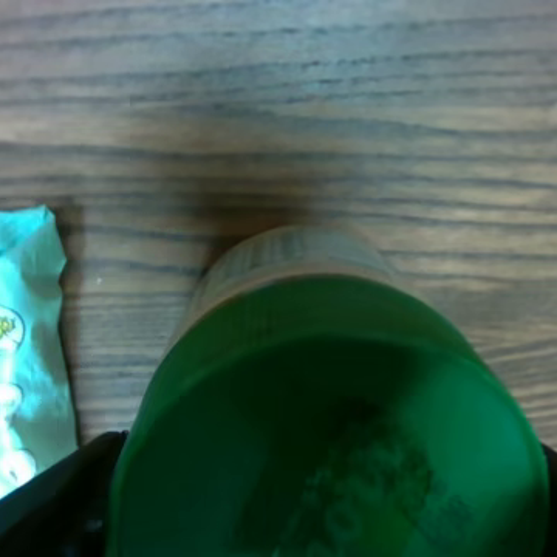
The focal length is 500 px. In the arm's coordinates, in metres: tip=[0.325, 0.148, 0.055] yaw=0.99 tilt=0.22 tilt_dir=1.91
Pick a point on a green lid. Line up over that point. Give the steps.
Green lid: at (333, 440)
Spot straight below the gripper: (298, 340)
Offset right in the image ≈ -0.003 m
Offset up in the image ≈ 0.022 m (as if seen from straight overhead; perspective puts the point's pixel below the landing spot)
Image right, in the arm's axes = (cos(yaw), sin(yaw)) = (cos(0.99), sin(0.99)) = (0.549, 0.836)
Image up, in the arm's axes = (-sin(yaw), cos(yaw)) = (-0.836, 0.549)
Move = offset right × image right + offset up × image up = -0.003 × (0.549, 0.836) + 0.022 × (-0.836, 0.549) = (-0.020, 0.010) m
Goal = tip + move = (0.325, 0.148) + (-0.020, 0.010) = (0.305, 0.158) m
Distance to move = √((-0.020)² + 0.010²) = 0.022 m
Lined up before the move (within 0.02 m)? 0.022 ≥ 0.02, so no
